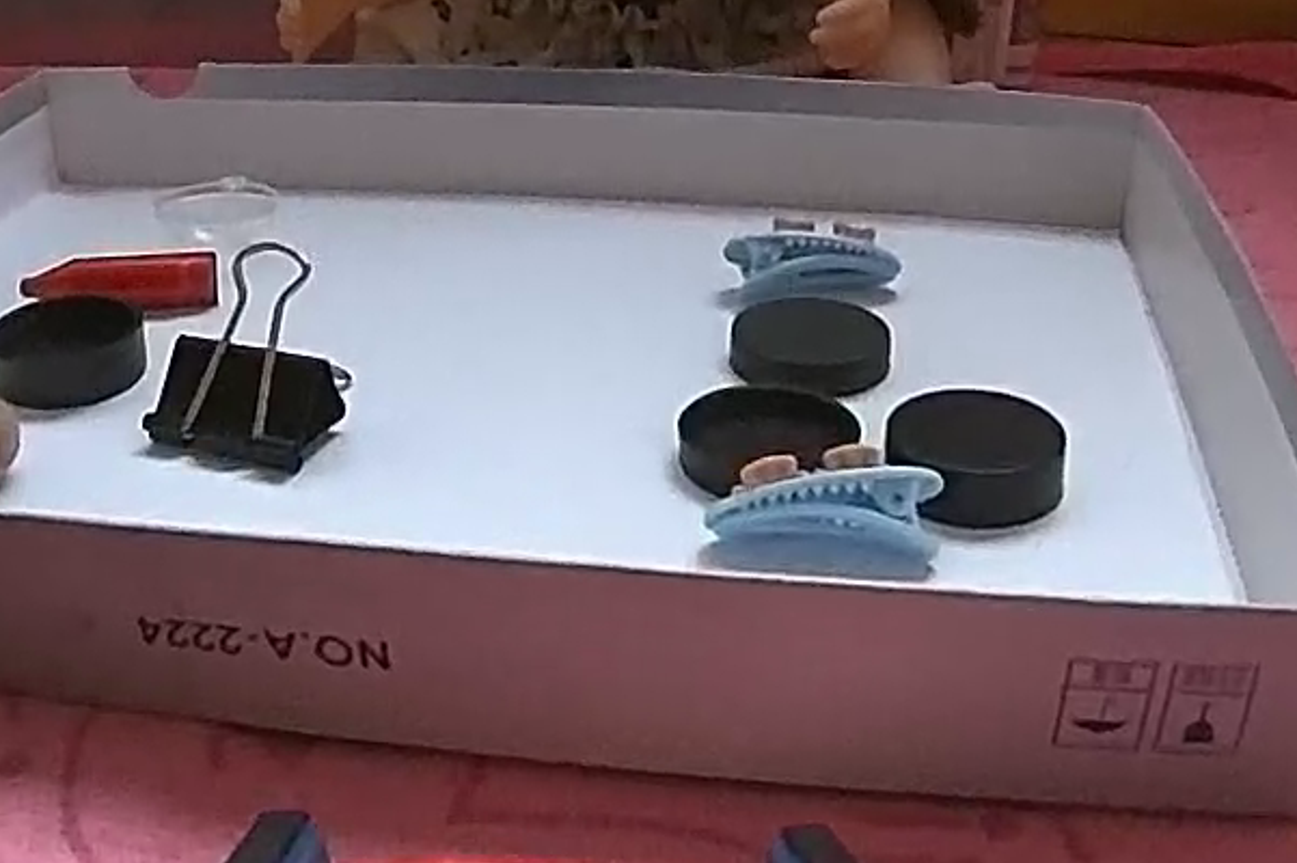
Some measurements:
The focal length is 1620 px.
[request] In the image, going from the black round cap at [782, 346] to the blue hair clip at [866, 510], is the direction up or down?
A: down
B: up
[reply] A
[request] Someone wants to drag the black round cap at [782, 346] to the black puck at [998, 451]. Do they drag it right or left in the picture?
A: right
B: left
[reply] A
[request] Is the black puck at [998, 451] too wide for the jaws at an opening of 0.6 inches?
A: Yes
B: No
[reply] A
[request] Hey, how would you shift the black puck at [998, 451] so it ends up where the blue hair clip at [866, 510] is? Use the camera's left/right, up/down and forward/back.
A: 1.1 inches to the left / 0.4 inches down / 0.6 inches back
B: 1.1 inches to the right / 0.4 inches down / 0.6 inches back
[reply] A
